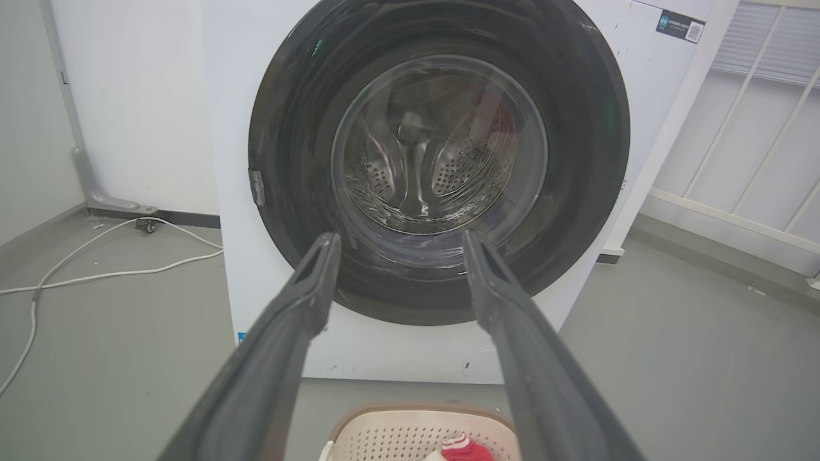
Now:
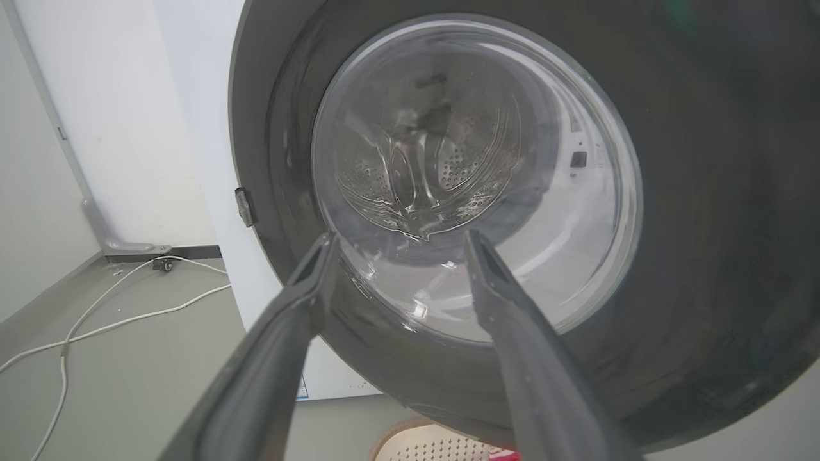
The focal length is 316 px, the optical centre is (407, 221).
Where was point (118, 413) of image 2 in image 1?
[85, 364]
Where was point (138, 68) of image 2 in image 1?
[154, 27]
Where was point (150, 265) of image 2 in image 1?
[133, 224]
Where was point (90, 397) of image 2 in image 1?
[58, 346]
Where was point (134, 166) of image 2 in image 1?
[133, 122]
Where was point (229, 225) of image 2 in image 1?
[233, 198]
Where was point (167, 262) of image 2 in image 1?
[151, 223]
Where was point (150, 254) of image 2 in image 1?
[135, 213]
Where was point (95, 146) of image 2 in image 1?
[97, 96]
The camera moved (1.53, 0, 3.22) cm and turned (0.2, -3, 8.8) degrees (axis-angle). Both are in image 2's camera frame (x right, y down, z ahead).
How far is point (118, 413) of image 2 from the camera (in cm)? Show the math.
Same point in image 1: (85, 364)
Lens distortion: too large to triangulate
Estimated depth ≈ 59.5 cm
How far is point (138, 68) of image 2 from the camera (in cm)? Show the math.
Same point in image 1: (154, 27)
Lens distortion: too large to triangulate
Estimated depth ≈ 79.8 cm
